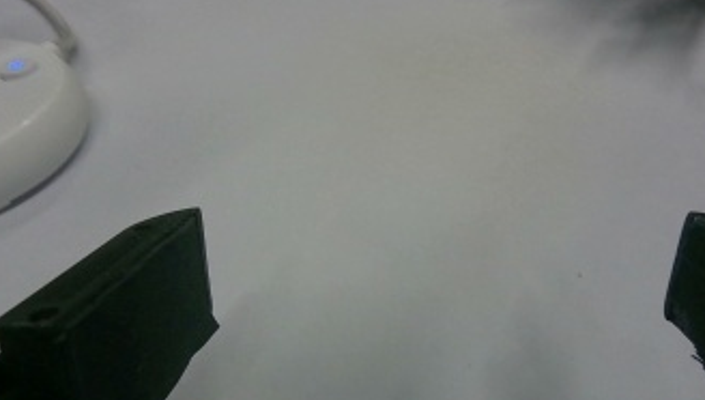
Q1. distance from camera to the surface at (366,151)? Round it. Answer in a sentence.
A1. I'd estimate 23 centimetres.

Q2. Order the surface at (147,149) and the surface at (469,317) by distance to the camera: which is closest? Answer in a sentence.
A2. The surface at (469,317) is nearer the lens.

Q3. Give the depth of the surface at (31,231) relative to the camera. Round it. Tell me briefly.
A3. About 20 centimetres.

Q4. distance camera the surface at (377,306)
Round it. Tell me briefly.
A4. Somewhere near 17 centimetres.

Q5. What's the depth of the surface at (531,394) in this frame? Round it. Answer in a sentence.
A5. I'd estimate 15 centimetres.

